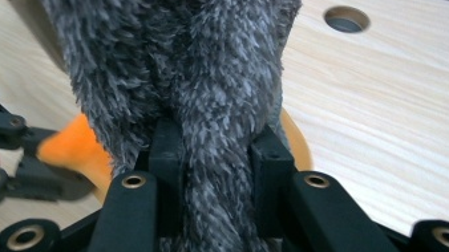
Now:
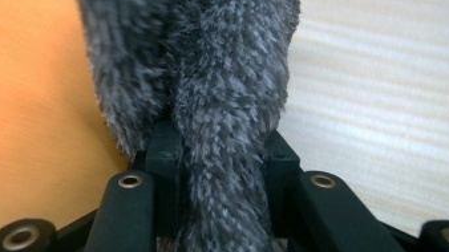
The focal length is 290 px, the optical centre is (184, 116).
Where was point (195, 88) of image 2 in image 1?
moved
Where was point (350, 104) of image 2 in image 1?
[412, 209]
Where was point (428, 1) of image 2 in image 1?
out of view
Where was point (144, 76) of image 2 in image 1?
moved
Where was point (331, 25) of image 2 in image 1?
[400, 141]
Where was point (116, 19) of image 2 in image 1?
moved
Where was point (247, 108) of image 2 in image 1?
moved
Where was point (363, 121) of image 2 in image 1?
hidden
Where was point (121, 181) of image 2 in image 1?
on the gripper
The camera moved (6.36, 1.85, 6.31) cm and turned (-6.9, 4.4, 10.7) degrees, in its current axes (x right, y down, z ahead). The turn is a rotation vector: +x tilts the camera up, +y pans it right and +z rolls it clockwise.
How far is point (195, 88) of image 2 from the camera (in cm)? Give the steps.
Same point in image 1: it moved, so can't triangulate
Depth by eye ≈ 8.2 cm
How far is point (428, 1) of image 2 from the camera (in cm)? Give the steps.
Same point in image 1: out of view, so can't triangulate
Depth by eye ≈ 18.9 cm
